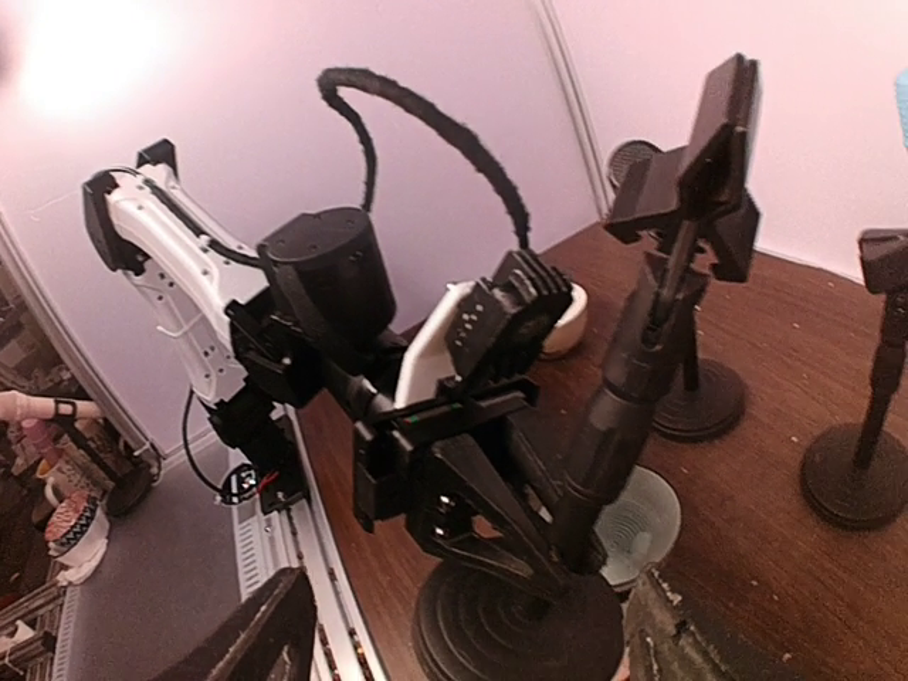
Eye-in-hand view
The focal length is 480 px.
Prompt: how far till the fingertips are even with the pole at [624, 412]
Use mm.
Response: 56 mm

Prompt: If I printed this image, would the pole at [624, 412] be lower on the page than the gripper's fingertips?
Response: no

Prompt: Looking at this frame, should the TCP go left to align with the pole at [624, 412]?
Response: no

